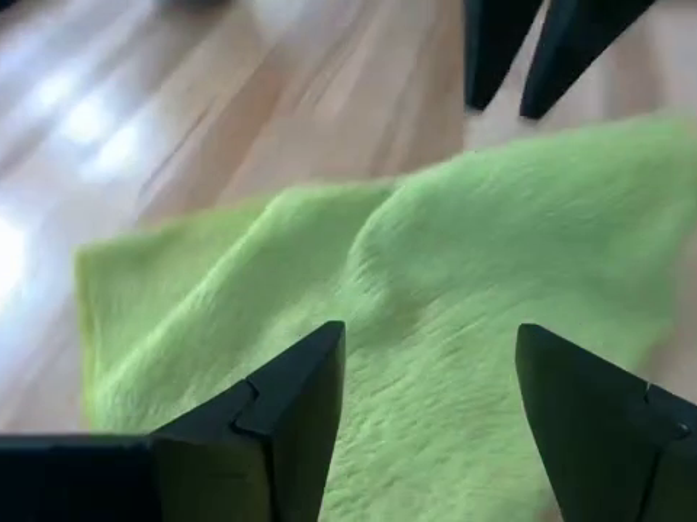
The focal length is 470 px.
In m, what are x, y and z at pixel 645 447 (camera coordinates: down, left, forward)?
(0.025, -0.039, 0.058)

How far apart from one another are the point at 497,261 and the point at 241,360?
0.129 meters

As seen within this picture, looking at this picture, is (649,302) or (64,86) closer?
(649,302)

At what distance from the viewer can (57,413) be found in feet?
0.678

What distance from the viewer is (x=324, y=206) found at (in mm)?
253

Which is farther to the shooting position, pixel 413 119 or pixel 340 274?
pixel 413 119

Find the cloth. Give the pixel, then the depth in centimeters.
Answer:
(430, 348), 20.7 centimeters

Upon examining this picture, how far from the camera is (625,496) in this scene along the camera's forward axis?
6.2cm

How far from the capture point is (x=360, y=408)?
0.634 ft

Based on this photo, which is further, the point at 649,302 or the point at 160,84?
the point at 160,84

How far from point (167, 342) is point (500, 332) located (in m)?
0.149

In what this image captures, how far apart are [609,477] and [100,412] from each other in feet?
0.656

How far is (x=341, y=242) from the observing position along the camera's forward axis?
0.244m

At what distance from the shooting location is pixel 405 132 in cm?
30.6

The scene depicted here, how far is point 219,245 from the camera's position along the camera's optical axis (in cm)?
25.5

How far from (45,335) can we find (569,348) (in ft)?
0.764

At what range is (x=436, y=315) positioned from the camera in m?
0.217

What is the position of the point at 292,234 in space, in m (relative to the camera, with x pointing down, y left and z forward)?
(-0.014, 0.028, 0.244)
